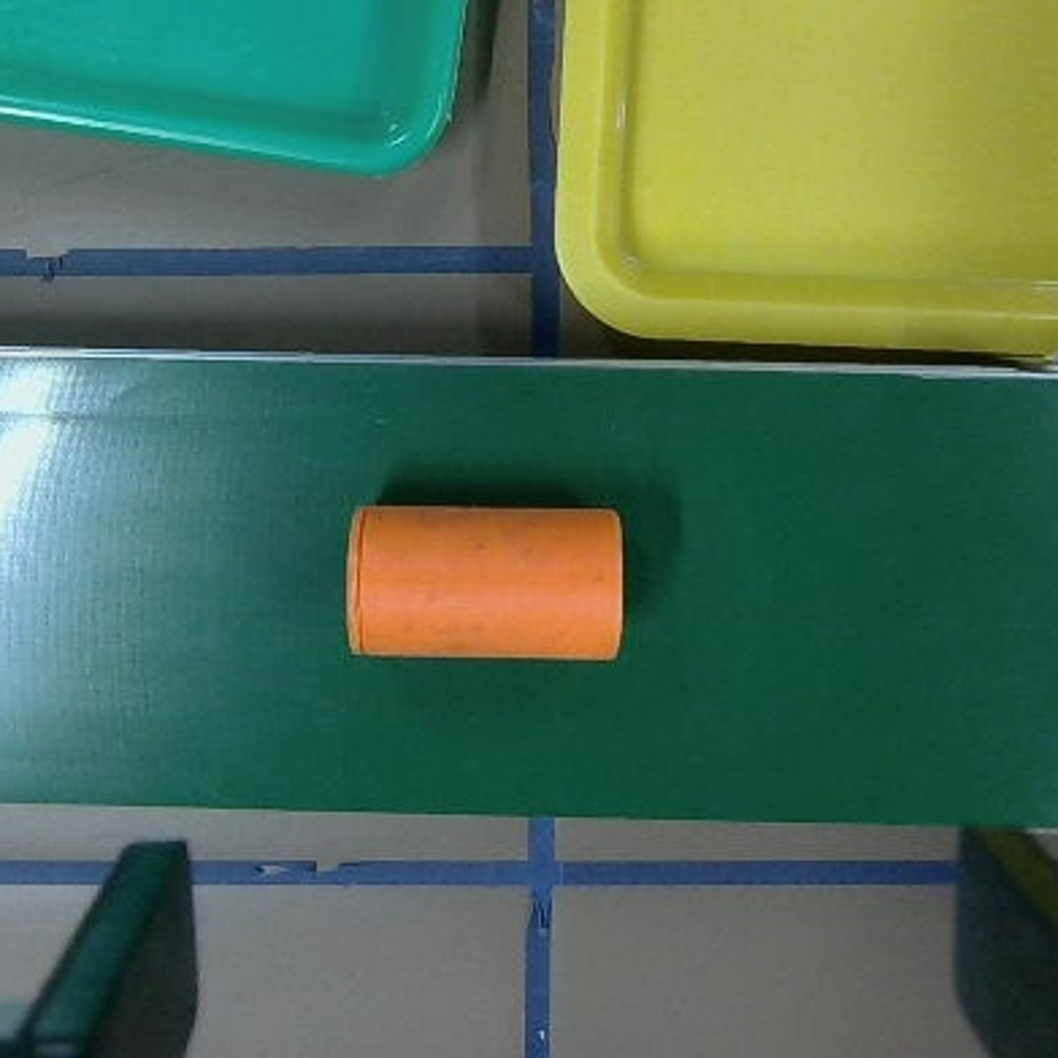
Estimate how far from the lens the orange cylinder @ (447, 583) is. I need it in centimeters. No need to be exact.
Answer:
around 37 centimeters
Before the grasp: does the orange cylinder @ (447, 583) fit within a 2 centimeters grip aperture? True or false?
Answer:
false
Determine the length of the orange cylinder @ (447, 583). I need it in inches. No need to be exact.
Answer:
around 3 inches
